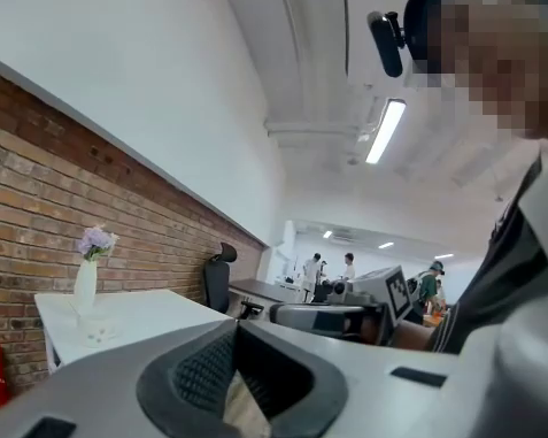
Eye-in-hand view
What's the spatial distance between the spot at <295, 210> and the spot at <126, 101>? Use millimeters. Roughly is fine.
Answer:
The 3D distance between the spot at <295, 210> and the spot at <126, 101> comes to 3361 millimeters.
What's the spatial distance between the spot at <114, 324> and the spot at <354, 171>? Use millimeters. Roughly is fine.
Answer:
The 3D distance between the spot at <114, 324> and the spot at <354, 171> comes to 4049 millimeters.
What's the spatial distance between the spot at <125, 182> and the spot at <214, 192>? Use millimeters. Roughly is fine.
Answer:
The 3D distance between the spot at <125, 182> and the spot at <214, 192> comes to 641 millimeters.
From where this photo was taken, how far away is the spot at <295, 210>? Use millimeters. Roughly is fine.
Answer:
The spot at <295, 210> has a depth from the camera of 3663 millimeters.
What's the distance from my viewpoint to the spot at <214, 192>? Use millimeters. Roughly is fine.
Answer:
Relative to the camera, the spot at <214, 192> sits at a depth of 1232 millimeters.
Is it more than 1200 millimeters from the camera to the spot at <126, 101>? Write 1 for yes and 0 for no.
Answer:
0
